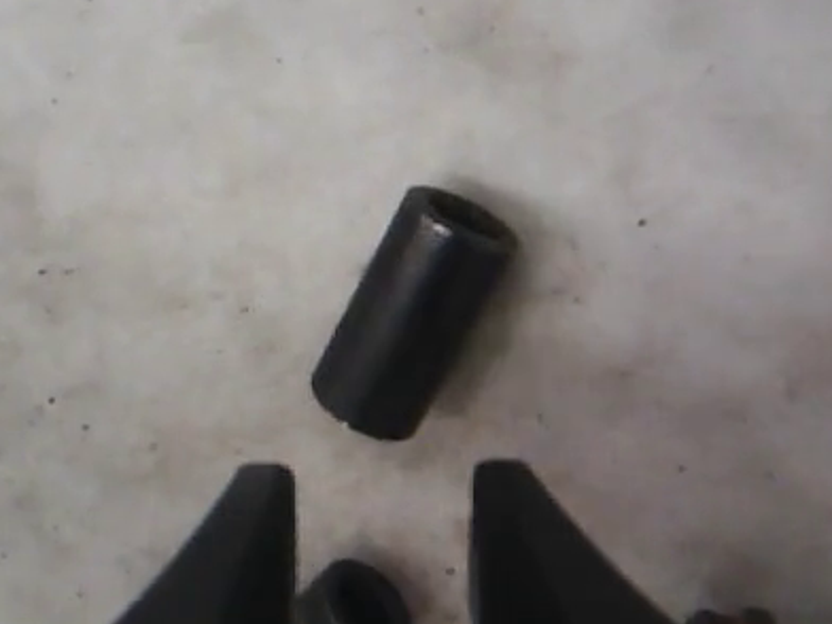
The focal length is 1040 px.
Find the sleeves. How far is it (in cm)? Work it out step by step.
Position in the image: (417, 310)
Edges: (353, 429), (472, 202)
Size in the image = sqrt((472 - 353)^2 + (429 - 202)^2) = 256 px
Real size ≈ 3.7 cm
Depth = focal length * real size / size in the image = 1040 * 3.7 / 256 = 15.0 cm
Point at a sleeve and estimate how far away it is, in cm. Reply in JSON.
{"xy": [347, 620], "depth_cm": 15.6}
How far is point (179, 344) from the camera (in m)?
0.17
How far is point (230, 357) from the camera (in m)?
0.17
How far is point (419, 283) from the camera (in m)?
0.14
